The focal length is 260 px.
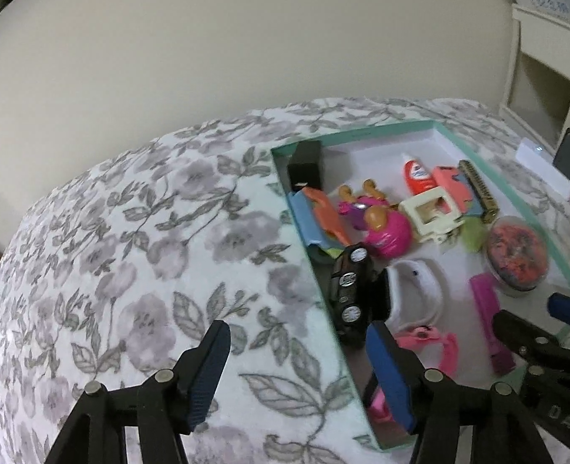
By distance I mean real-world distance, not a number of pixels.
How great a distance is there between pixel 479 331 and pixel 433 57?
49.1cm

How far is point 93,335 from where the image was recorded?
0.198m

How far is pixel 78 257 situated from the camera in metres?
0.280

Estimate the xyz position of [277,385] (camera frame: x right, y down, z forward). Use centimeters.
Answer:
(-0.6, 10.3, 15.2)

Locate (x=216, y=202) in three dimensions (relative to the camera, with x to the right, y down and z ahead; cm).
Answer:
(-7.6, -3.3, 28.2)

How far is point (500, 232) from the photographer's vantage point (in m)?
0.168

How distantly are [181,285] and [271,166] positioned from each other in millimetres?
172

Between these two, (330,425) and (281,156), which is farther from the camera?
(281,156)

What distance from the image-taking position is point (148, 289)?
22.2 cm

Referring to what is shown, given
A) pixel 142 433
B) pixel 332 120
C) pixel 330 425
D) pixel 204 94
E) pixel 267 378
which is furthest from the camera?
pixel 204 94

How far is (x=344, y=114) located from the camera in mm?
372

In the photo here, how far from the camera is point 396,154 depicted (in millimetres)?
285

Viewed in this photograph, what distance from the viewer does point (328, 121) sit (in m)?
0.363

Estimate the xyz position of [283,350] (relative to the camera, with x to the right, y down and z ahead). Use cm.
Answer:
(-0.2, 8.2, 16.8)

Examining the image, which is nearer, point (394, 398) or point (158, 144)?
point (394, 398)

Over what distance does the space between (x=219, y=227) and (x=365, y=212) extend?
144mm

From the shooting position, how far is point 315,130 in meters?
0.348

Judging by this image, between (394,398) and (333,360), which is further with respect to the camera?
(333,360)

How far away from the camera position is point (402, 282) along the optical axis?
0.180m

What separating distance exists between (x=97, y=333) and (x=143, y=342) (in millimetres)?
70

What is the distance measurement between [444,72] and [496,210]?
1.232ft

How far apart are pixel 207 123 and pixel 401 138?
334 mm

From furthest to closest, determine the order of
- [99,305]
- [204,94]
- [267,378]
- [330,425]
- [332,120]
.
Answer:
[204,94] > [332,120] > [99,305] > [267,378] > [330,425]
